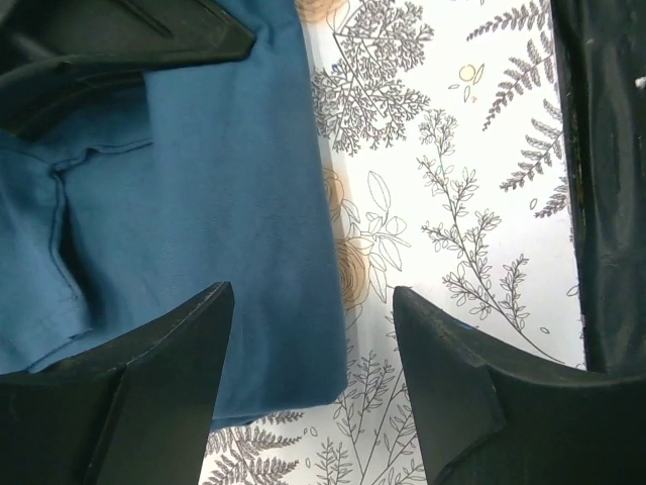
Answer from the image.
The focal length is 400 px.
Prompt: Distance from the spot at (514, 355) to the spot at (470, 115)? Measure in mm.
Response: 135 millimeters

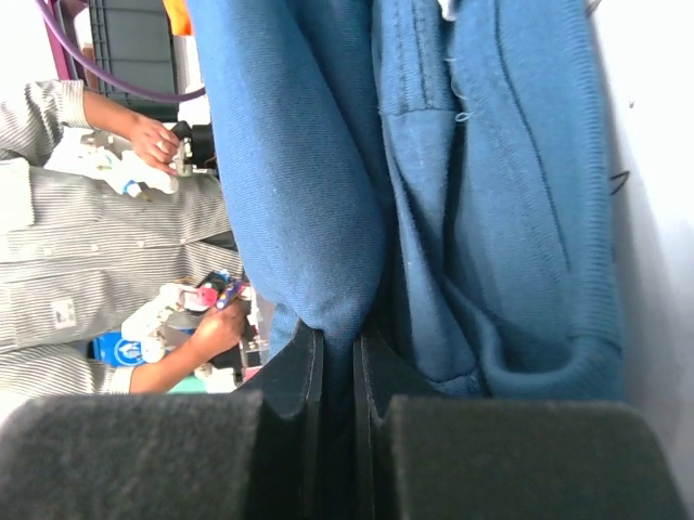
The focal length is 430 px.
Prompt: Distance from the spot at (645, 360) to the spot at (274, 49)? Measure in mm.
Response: 107 millimeters

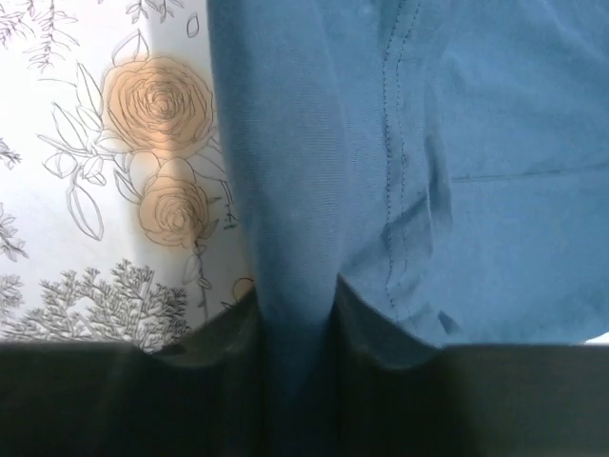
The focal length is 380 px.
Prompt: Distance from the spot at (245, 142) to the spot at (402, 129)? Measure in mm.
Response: 84 millimeters

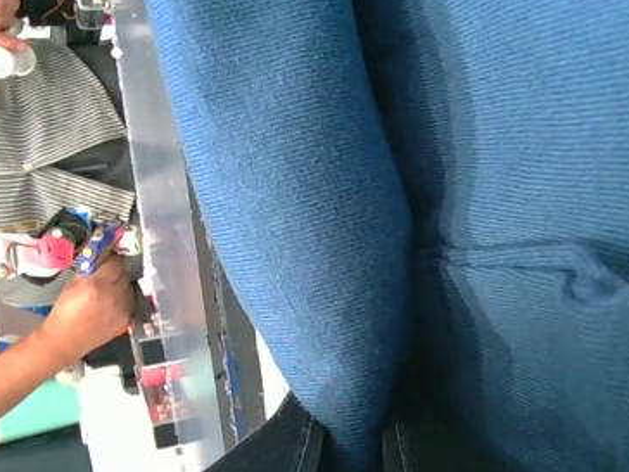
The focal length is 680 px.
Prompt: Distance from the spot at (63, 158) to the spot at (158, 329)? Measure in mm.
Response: 288 millimeters

